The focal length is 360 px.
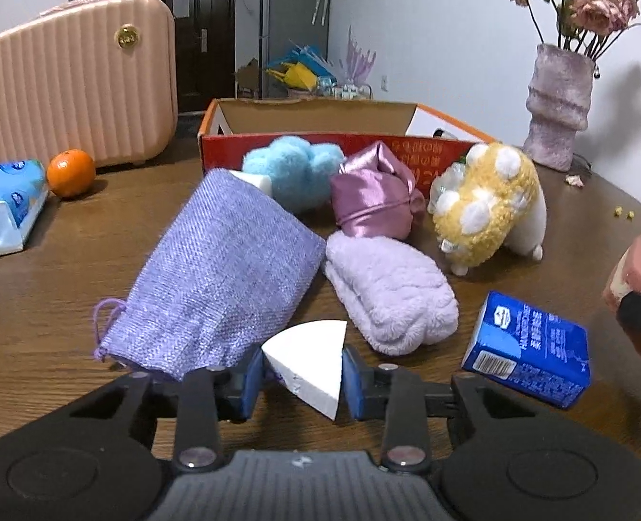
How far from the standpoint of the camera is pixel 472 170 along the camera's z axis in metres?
0.245

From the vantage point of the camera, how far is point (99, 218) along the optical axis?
0.305 meters

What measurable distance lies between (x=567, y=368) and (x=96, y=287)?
0.304 meters

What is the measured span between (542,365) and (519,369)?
13mm

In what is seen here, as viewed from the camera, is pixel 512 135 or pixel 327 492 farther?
pixel 512 135

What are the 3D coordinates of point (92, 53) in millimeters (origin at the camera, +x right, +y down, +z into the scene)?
(-270, -252, 313)

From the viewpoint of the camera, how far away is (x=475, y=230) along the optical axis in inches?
8.74

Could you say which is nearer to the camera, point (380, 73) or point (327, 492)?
point (327, 492)

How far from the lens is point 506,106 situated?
0.942 m

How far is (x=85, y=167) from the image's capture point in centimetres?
33.9

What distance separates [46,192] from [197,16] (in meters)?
4.479

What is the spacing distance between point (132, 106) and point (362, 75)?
6.466ft

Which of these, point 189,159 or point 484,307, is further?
point 189,159

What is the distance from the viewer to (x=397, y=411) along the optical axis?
80mm

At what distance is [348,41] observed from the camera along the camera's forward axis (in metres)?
2.164

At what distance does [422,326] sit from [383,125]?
0.450 meters

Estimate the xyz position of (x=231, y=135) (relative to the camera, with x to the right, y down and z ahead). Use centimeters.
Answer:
(-7.7, -11.0, 29.5)

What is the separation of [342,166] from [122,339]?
0.549 feet

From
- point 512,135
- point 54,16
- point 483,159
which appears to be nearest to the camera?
point 483,159

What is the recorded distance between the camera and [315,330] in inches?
6.22

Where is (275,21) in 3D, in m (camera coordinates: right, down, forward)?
(-0.341, -1.916, 2.396)

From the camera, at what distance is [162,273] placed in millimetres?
168

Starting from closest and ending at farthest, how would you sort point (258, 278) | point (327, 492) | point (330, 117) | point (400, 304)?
point (327, 492)
point (400, 304)
point (258, 278)
point (330, 117)
